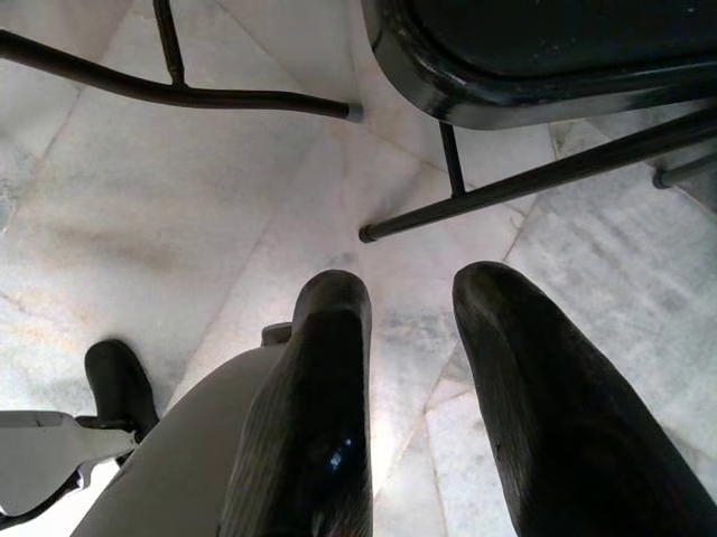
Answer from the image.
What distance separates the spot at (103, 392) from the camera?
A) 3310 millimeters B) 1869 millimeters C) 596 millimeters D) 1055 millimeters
C)
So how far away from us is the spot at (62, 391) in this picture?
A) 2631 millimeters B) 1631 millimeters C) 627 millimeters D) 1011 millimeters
C)
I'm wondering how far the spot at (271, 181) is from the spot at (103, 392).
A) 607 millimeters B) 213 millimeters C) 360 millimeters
C)
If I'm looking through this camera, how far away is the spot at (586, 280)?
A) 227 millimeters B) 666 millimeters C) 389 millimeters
B)
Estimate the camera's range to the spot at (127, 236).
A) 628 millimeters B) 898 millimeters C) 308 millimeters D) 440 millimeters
A)
